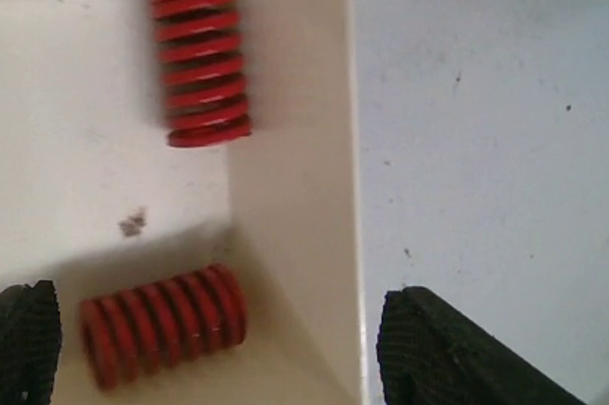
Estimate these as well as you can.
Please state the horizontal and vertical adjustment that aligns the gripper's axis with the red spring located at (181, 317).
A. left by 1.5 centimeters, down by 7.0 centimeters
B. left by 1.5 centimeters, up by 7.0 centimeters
A.
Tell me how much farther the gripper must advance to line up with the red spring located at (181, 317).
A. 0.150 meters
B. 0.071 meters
B.
